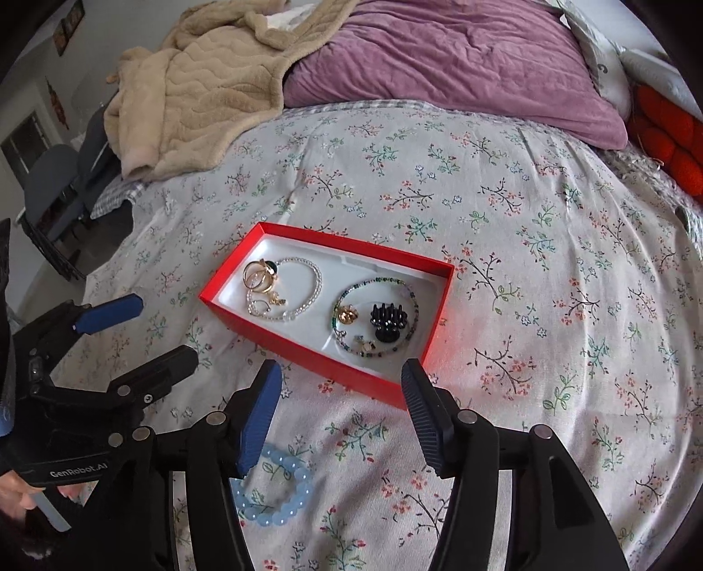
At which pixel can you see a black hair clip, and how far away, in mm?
(389, 323), 173 mm

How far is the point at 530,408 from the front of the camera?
0.151 m

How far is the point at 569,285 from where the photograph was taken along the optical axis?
192 millimetres

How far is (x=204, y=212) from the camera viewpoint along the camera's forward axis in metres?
0.371

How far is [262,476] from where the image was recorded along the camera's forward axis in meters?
0.168

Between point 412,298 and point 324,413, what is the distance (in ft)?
0.350

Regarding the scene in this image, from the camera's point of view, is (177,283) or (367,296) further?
(177,283)

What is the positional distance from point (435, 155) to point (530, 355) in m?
0.263

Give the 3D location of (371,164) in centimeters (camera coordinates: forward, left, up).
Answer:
(32.0, -3.5, 17.3)

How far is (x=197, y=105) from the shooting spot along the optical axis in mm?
491

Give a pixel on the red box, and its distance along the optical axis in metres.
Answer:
[281, 341], 0.178 metres

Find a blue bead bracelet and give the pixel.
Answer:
[281, 488]

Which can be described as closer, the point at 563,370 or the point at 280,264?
the point at 563,370

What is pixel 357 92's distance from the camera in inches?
17.88

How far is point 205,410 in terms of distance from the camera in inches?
7.99

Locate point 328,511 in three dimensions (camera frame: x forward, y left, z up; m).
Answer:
(0.146, 0.011, -0.151)

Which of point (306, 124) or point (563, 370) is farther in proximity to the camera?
point (306, 124)

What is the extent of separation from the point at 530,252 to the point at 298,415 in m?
0.260

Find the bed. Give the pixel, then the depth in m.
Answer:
[527,264], 0.216 m

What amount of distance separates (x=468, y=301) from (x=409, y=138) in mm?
247

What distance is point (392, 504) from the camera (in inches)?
5.44
